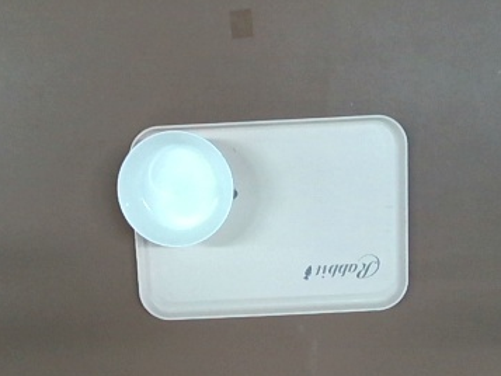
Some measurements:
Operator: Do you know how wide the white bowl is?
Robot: about 11.9 cm
